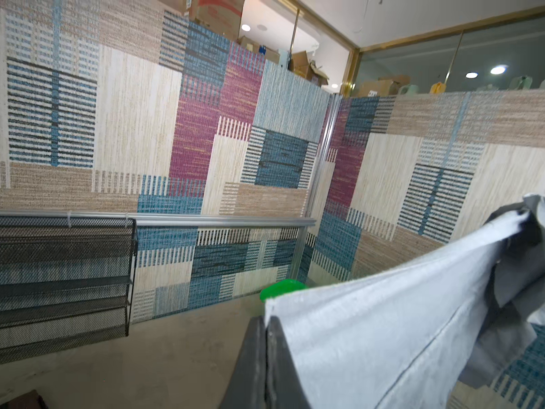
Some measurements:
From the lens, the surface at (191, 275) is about 91.5 cm away.
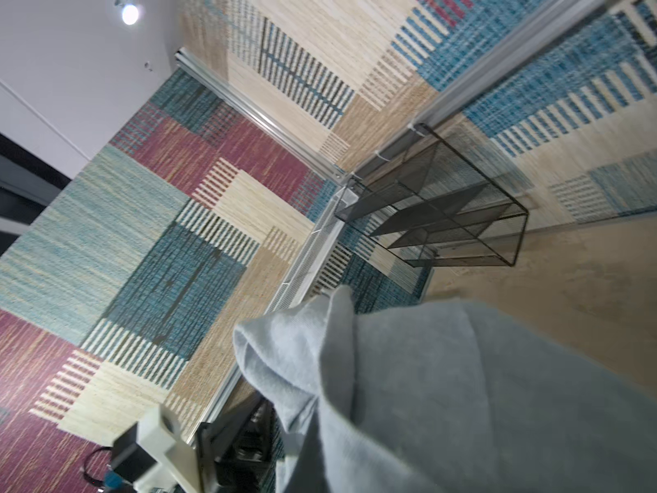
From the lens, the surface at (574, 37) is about 34.2 cm away.
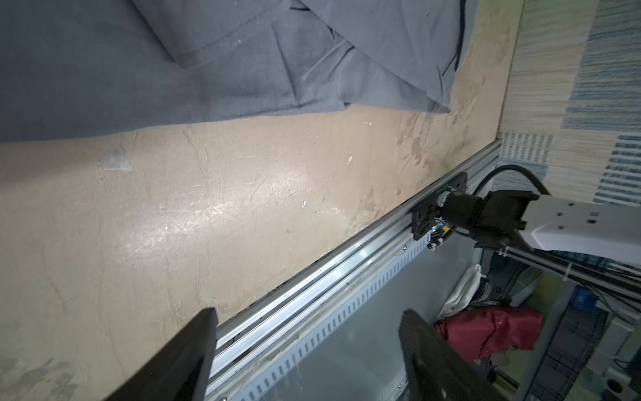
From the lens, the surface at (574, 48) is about 45.3 cm away.
